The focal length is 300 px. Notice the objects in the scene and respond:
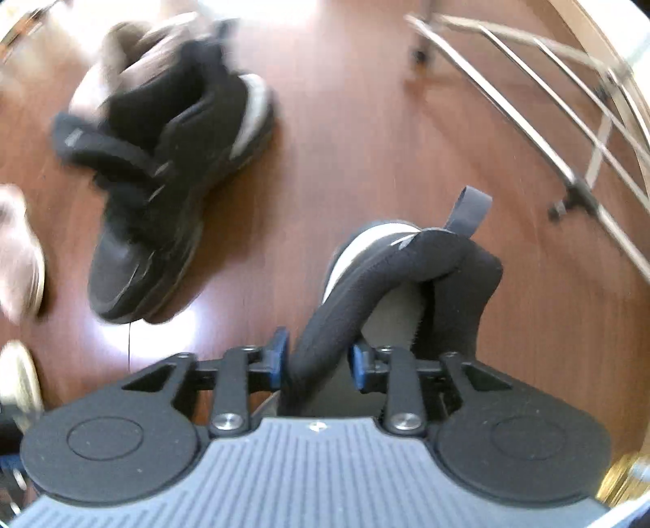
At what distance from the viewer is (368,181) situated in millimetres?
266

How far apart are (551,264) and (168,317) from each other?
38.7 centimetres

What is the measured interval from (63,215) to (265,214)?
31.9 centimetres

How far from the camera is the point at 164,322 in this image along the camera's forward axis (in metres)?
0.273

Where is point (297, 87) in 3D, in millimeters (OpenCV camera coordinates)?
(-16, -194, 295)

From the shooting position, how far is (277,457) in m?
0.048

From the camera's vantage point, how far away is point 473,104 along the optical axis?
0.861ft

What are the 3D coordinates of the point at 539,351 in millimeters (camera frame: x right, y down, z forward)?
(214, 86, 210)

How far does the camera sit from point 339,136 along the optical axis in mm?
278

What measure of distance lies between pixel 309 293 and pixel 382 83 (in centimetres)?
24.1

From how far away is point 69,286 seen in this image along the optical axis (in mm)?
294

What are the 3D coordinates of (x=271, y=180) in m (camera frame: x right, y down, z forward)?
(-0.039, -0.078, 0.282)

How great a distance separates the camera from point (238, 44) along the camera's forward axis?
33.1cm

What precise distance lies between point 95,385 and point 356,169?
0.388 meters

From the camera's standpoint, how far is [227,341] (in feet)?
0.850

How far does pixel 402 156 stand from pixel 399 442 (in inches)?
10.34

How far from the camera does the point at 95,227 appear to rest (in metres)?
0.307

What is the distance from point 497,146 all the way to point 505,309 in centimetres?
16.7
